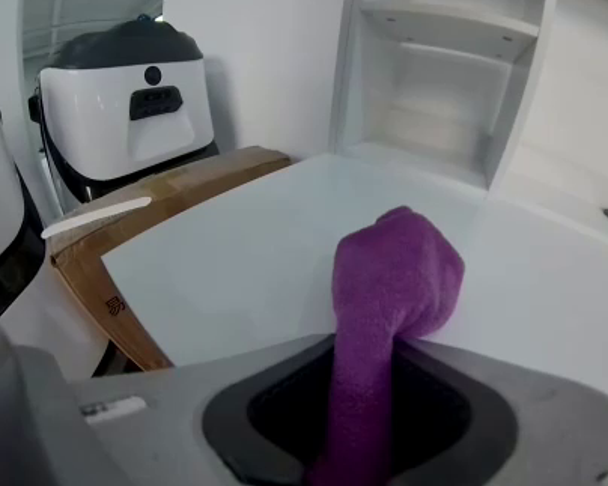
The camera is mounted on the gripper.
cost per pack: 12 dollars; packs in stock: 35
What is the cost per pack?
12 dollars
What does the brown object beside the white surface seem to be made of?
Cardboard
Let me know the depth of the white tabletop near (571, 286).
0.125 meters
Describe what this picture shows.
A purple cloth hangs from a dark opening in a grey gripper above a white surface, with a cardboard box, white shelving and a white and black machine behind it.
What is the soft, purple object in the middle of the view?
It looks like a piece of cloth.
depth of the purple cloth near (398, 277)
0.098 meters
